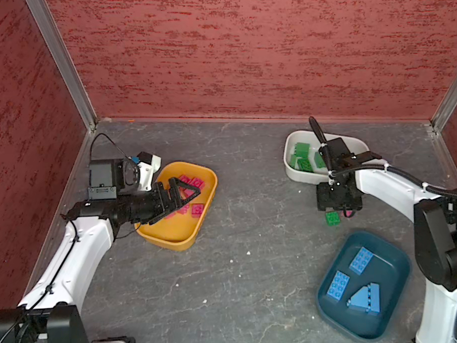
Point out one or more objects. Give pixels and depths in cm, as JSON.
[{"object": "green long brick", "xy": [299, 162], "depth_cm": 111.8}, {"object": "teal plastic bin", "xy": [389, 266], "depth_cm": 91.5}]
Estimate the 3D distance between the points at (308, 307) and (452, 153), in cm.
75.9
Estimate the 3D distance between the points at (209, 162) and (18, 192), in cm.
50.7
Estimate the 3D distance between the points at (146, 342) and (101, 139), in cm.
66.6
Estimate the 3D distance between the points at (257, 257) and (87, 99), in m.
0.771
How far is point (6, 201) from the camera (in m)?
0.842
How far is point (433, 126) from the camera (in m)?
1.278
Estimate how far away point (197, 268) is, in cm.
91.3
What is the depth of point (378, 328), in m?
0.813
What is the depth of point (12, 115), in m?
0.865
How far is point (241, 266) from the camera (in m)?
0.915
